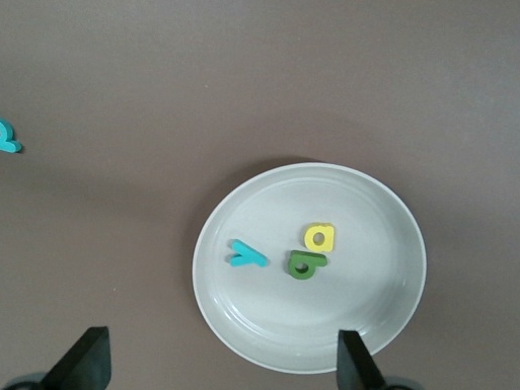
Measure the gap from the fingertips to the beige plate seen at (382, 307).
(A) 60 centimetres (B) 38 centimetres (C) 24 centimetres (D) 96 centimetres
(C) 24 centimetres

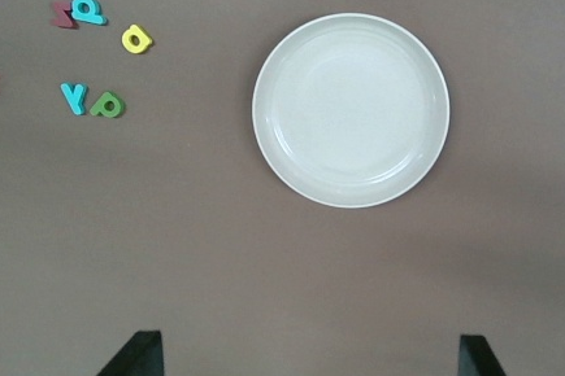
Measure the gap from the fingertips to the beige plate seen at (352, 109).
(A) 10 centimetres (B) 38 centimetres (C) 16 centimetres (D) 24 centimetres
(B) 38 centimetres

